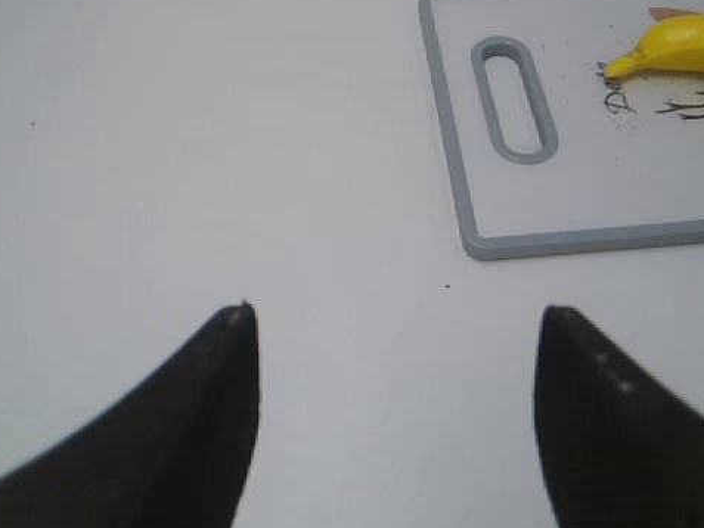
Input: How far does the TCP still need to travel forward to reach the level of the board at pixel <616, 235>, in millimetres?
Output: Roughly 255 millimetres.
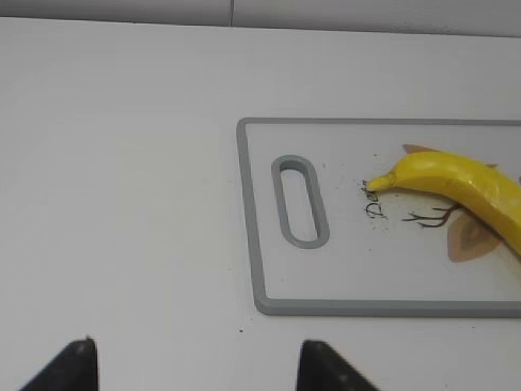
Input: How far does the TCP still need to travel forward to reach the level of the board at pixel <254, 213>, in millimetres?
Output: Roughly 329 millimetres.
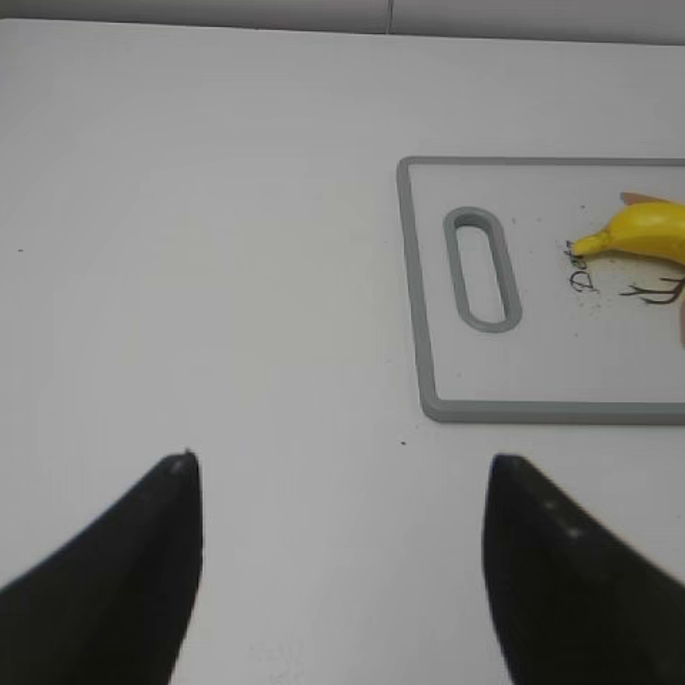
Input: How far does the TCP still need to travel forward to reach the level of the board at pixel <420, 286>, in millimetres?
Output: Roughly 327 millimetres.
